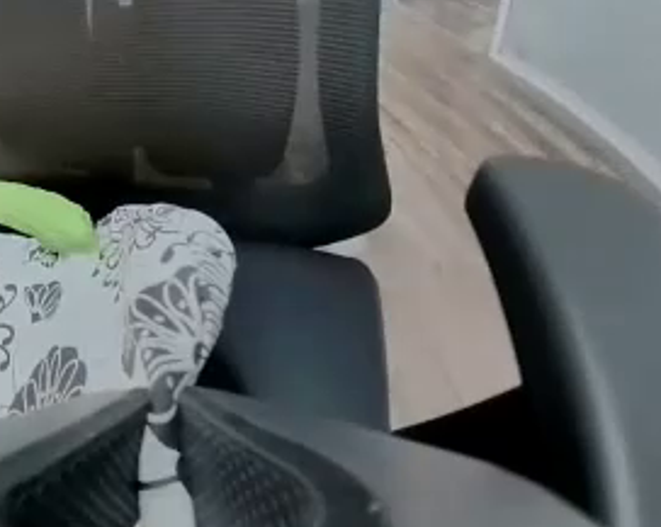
- Check if the point at (x=246, y=110) is closer to camera than the point at (x=309, y=185).
- yes
- In three-dimensional space, how far apart are the point at (x=309, y=185) and the point at (x=236, y=171)?
- 6.5 cm
- Depth of the point at (x=380, y=401) from the viewer?
- 27.0 cm
- Compute the depth of the point at (x=95, y=27) in camera coordinates.
- 22.4 cm
- Any idea how far the point at (x=95, y=27) is from the point at (x=134, y=42)?
- 4.1 cm
- Depth of the point at (x=156, y=42) from the viewer?
- 23.9 cm
- Report the depth value at the point at (x=236, y=171).
- 31.1 cm
